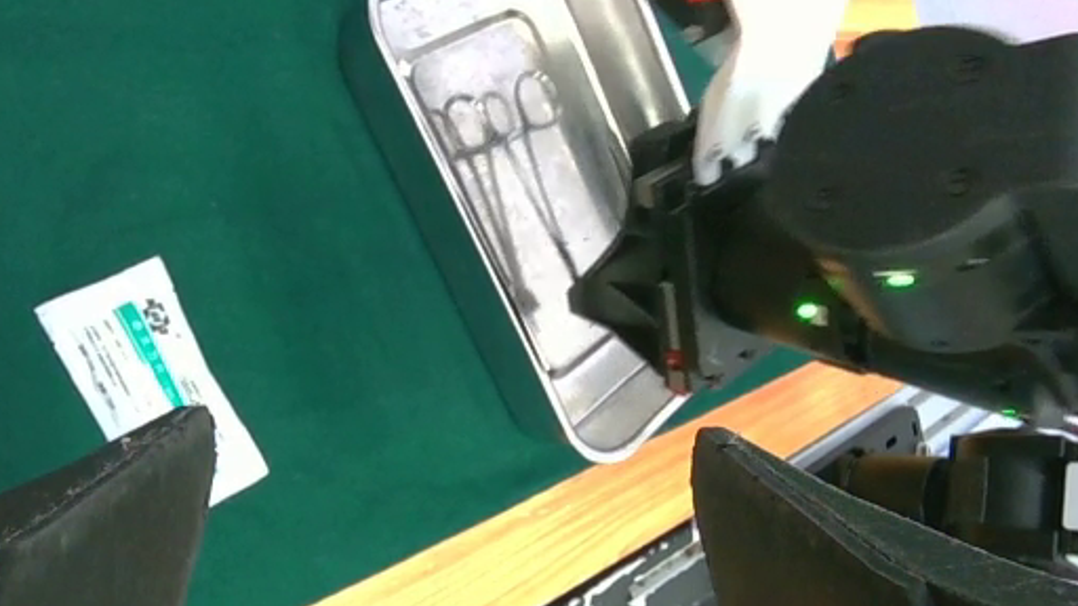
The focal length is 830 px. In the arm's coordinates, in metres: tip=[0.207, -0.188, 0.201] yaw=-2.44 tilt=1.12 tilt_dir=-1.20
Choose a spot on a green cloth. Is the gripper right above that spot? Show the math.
Green cloth: at (26, 125)
Going straight down, the gripper lands at: (169, 438)
Offset right in the image ≈ -0.059 m
Offset up in the image ≈ 0.106 m
Image right, in the arm's axes = (cos(yaw), sin(yaw)) = (cos(-2.44), sin(-2.44)) = (-0.764, -0.645)
Image up, in the arm's axes = (-sin(yaw), cos(yaw)) = (0.645, -0.764)
Move = offset right × image right + offset up × image up = -0.059 × (-0.764, -0.645) + 0.106 × (0.645, -0.764) = (0.113, -0.043) m
Target = tip + move = (0.207, -0.188) + (0.113, -0.043) = (0.320, -0.231) m
Distance to move = √(0.113² + (-0.043)²) = 0.121 m
Lined up (within 0.02 m)? 0.121 ≥ 0.02, so no
